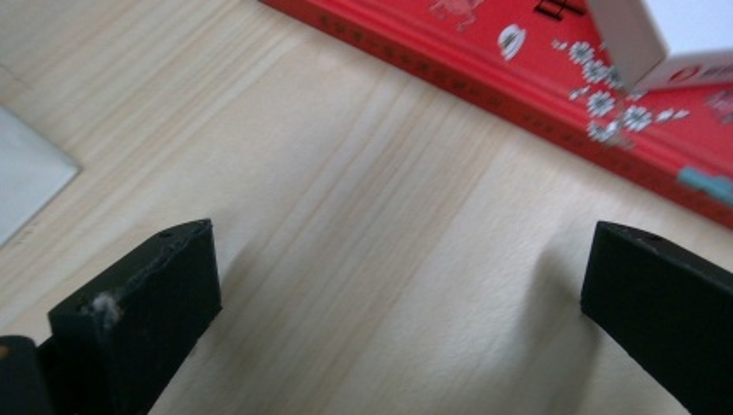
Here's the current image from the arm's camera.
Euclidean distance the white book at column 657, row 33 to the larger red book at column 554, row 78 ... 2.5 centimetres
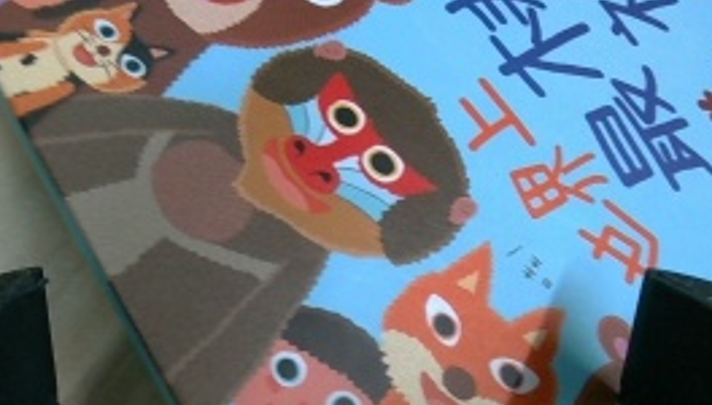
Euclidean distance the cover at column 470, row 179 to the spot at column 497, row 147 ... 0.9 centimetres
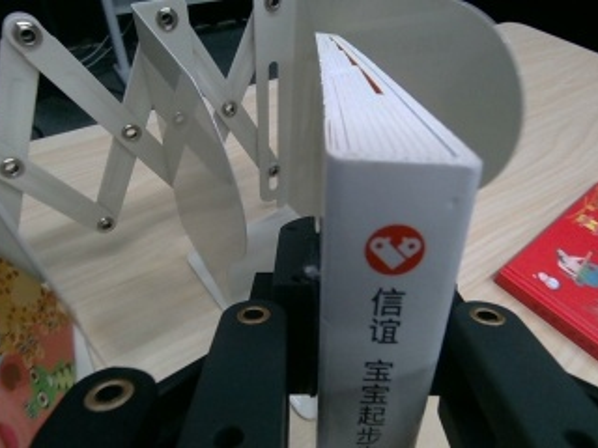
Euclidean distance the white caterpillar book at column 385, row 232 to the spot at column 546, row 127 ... 44.9 centimetres
